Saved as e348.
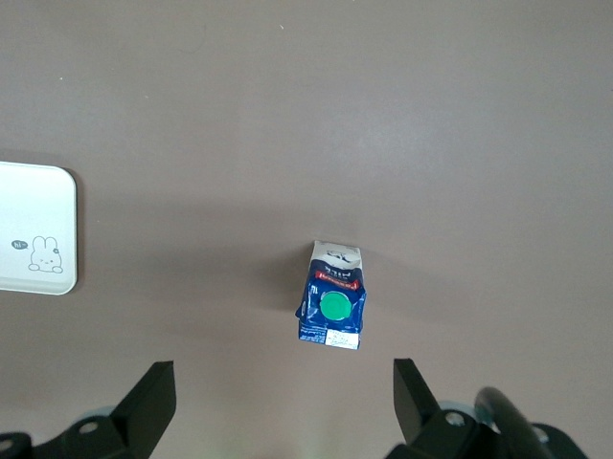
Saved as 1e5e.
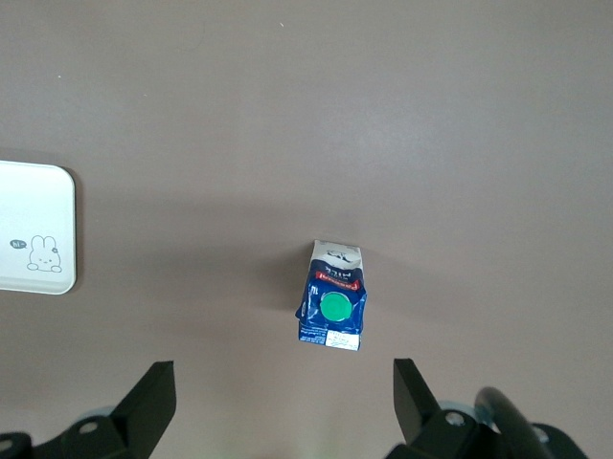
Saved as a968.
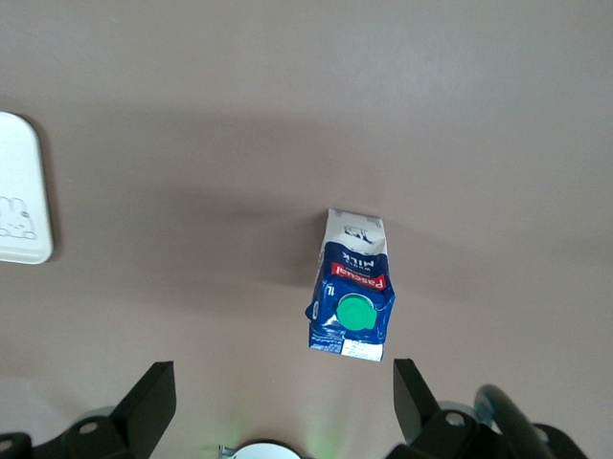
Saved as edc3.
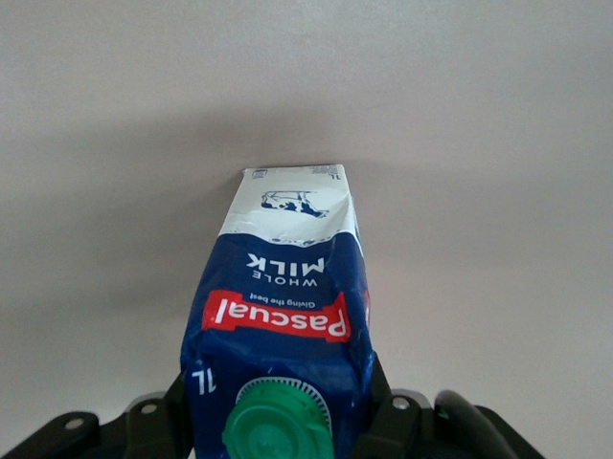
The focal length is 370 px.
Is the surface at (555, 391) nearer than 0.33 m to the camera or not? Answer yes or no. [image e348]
No

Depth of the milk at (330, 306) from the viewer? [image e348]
Maybe 0.420 m.

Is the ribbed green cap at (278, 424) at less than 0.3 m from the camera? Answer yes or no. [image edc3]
Yes

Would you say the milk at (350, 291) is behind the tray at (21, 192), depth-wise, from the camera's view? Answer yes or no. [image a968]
No

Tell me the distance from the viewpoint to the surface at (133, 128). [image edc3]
The camera is 0.268 m from the surface at (133, 128).

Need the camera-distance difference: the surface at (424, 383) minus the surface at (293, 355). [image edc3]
by 0.269 m

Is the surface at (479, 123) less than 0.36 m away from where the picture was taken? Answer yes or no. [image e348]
No

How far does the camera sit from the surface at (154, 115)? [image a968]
Depth: 0.481 m.

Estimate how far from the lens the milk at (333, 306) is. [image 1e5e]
Roughly 0.416 m from the viewpoint.

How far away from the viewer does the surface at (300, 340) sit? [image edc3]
Roughly 0.124 m from the viewpoint.

